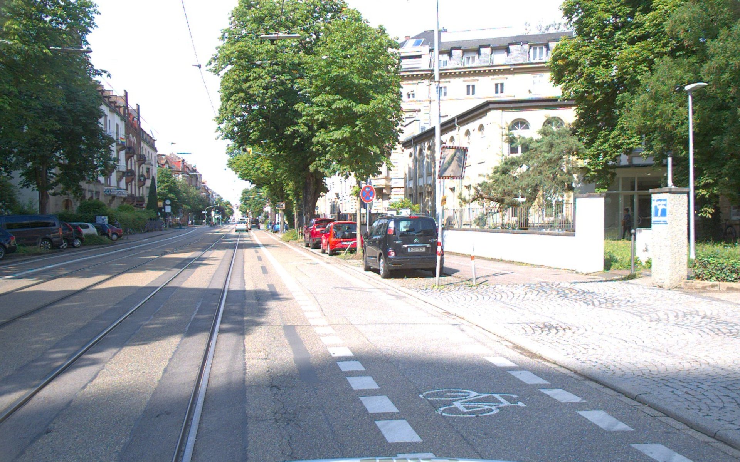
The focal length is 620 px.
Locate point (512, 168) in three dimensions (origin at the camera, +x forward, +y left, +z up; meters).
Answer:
(31.42, -6.85, 2.84)

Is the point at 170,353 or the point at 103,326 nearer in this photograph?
the point at 170,353

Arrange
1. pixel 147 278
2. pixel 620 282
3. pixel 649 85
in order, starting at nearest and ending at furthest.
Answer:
pixel 620 282 → pixel 147 278 → pixel 649 85

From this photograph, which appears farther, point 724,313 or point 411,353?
point 724,313

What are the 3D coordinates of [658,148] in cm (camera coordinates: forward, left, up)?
(2503, -1136, 302)

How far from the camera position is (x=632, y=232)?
17.1 metres

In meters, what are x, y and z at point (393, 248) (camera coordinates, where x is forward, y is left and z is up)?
(16.67, -0.46, -0.53)

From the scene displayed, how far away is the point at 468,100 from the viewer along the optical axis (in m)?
64.9

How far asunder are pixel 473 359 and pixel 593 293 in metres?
6.40

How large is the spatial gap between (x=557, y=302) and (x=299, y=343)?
607 centimetres

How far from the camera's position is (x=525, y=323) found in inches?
403

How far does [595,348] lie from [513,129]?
3059 centimetres

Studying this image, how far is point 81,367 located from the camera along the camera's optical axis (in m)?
6.61

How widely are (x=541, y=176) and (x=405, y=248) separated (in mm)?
15391

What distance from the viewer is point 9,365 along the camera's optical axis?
6.68 m

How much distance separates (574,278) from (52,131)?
27.1 meters

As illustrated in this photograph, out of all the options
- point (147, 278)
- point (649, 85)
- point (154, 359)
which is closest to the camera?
point (154, 359)

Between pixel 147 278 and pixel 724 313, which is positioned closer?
pixel 724 313

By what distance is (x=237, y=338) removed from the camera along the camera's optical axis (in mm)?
8167

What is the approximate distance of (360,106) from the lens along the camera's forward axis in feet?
80.3

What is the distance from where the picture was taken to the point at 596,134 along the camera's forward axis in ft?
96.0

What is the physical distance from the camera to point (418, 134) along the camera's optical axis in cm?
5365

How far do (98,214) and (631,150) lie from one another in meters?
46.4
